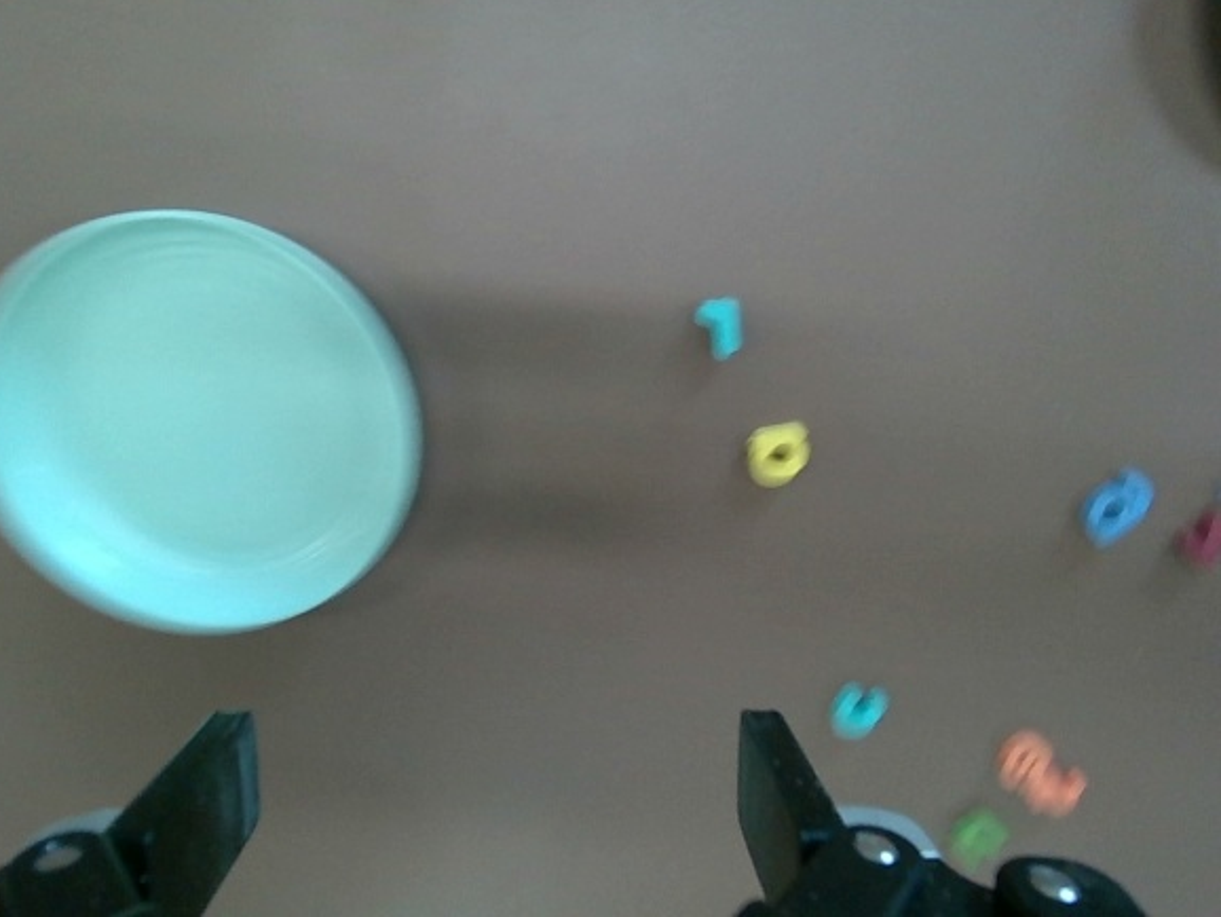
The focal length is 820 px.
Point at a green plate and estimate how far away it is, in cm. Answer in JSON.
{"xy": [186, 419], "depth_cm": 38.5}
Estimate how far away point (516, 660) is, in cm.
42.8
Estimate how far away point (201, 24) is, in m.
0.342
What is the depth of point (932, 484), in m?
0.408
